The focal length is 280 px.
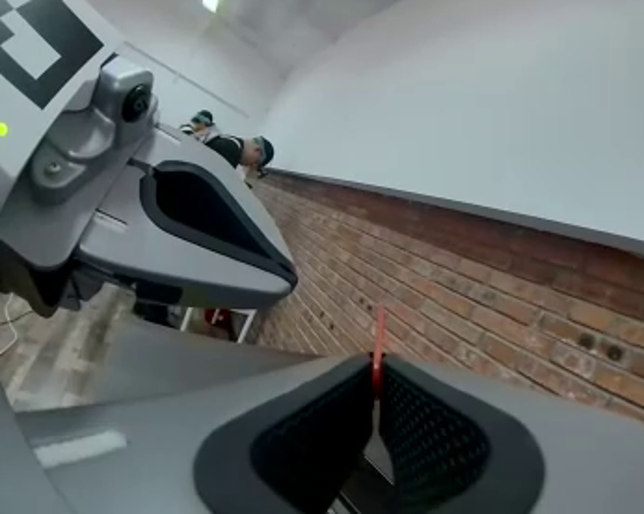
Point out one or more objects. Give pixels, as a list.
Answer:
- red stick (376,352)

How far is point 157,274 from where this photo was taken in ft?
0.364

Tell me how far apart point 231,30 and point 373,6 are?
102.78 inches

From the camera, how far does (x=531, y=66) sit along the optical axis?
575 millimetres

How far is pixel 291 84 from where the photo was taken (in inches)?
135.43

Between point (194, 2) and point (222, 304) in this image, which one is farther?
point (194, 2)

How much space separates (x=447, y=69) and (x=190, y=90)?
3880mm

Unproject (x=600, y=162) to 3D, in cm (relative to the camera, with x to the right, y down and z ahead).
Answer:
(58.3, -18.6, 39.2)

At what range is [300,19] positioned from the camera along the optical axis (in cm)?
245.5

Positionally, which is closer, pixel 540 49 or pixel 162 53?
pixel 540 49

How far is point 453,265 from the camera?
817mm

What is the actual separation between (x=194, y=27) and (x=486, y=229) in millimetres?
4611

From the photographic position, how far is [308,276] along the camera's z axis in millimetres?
1572

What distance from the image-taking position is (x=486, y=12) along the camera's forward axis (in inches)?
30.99

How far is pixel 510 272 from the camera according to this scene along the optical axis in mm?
648

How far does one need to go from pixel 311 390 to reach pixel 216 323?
2.519 m

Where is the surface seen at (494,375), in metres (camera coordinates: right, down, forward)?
(0.419, 0.318, 0.614)

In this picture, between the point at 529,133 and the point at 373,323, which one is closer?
the point at 529,133
